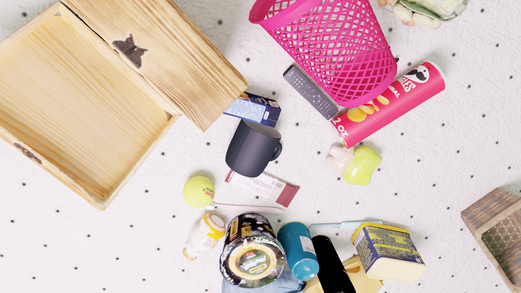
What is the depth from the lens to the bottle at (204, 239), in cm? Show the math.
Edge pixels: (220, 217), (185, 257)
Physical size across the line of sight: about 11.5 cm
Apparent size = sqrt((220 - 185)^2 + (257 - 217)^2) = 53 px
Focal length: about 370 px
Distance = focal length * physical size / apparent size = 370 * 11.5 / 53 = 80.3 cm
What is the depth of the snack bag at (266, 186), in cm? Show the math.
Edge pixels: (230, 170), (293, 197)
Physical size across the line of sight: about 14.9 cm
Apparent size = sqrt((293 - 230)^2 + (197 - 170)^2) = 69 px
Distance = focal length * physical size / apparent size = 370 * 14.9 / 69 = 79.9 cm
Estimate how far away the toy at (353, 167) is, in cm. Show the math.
Edge pixels: (326, 161), (381, 161)
Physical size across the line of sight: about 11.8 cm
Apparent size = 381 - 326 = 55 px
Distance = focal length * physical size / apparent size = 370 * 11.8 / 55 = 79.4 cm
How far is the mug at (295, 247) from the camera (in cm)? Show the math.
Edge pixels: (288, 222), (311, 279)
Physical size across the line of sight: about 13.4 cm
Apparent size = sqrt((311 - 288)^2 + (279 - 222)^2) = 61 px
Distance = focal length * physical size / apparent size = 370 * 13.4 / 61 = 81.3 cm
